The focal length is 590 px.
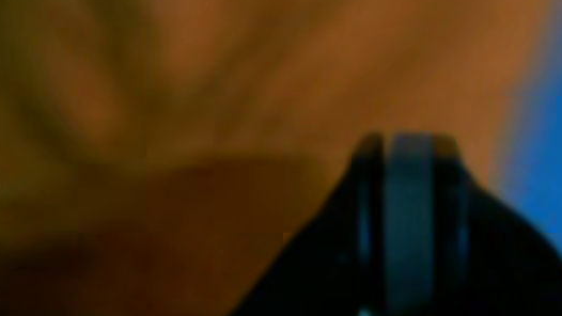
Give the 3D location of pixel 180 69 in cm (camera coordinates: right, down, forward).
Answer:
(-3.1, -2.9, 21.2)

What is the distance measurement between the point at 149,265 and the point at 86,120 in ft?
0.174

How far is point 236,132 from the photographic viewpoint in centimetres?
20.8

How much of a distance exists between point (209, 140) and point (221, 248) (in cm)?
3.7

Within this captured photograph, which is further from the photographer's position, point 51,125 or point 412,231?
point 51,125

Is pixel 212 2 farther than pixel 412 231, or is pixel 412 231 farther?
pixel 212 2

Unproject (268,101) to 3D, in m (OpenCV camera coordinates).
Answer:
(-0.003, -0.018, 0.205)

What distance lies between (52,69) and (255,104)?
0.220 ft

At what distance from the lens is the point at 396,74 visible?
0.196 meters

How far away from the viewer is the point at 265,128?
0.206 metres

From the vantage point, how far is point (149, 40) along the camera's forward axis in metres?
0.213

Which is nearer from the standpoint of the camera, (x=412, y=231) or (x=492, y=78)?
(x=412, y=231)

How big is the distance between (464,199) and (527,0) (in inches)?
5.01

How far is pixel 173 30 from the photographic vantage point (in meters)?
0.212

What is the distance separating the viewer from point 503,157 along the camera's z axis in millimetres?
186

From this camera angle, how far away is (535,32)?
0.187 m

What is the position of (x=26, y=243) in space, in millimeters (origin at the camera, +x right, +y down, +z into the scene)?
(-82, 30, 220)

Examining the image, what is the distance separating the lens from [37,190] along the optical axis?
0.729ft

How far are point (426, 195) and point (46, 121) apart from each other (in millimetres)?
163

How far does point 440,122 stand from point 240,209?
0.073 metres

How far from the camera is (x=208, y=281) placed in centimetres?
20.0
